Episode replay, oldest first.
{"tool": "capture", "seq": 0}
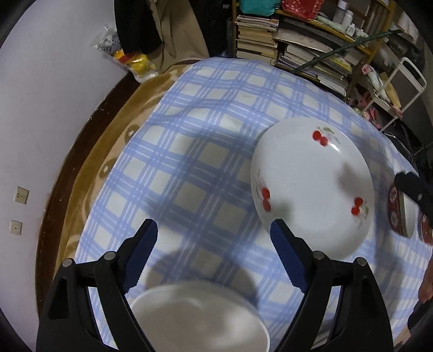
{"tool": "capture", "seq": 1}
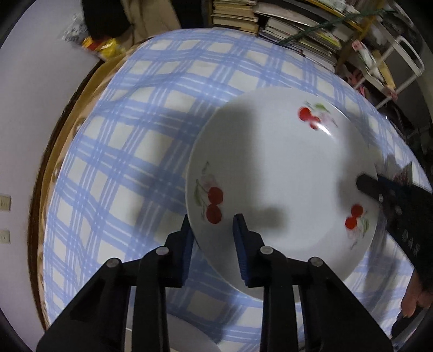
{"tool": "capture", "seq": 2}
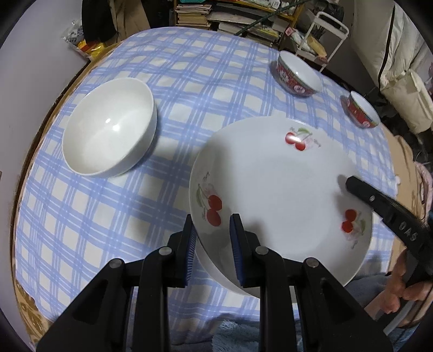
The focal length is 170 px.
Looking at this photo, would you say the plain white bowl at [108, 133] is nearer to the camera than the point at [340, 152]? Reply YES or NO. NO.
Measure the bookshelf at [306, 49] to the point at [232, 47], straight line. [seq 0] Just about 15.1 inches.
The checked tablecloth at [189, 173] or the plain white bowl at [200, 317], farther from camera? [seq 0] The checked tablecloth, I'd say.
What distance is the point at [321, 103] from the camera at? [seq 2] 11.4 inches or so.
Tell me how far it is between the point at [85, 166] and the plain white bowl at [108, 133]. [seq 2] That's roughly 2.5 inches.
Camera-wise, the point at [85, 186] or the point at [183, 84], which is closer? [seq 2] The point at [85, 186] is in front.
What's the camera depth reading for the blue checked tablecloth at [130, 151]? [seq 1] I'd say 5.6 inches.
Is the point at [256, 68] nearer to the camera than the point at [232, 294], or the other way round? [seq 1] That's the point at [232, 294].
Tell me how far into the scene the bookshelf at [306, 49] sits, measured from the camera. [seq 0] The bookshelf at [306, 49] sits about 21.0 inches away.
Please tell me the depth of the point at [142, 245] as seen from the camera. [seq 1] Roughly 4.9 inches from the viewpoint.
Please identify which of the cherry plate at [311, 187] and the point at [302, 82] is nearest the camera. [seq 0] The cherry plate at [311, 187] is closest.
